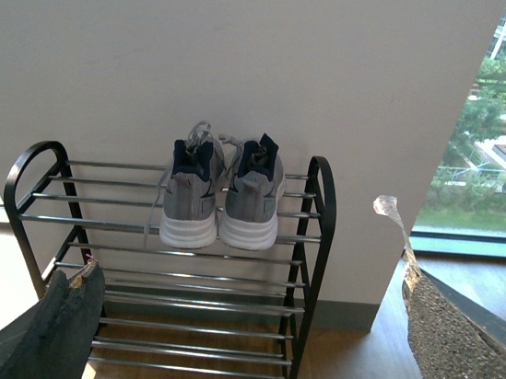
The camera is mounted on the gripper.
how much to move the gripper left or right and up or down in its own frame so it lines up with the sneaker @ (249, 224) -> 3.5 centimeters right, then 20.8 centimeters down
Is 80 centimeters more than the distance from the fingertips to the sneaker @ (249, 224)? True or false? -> true
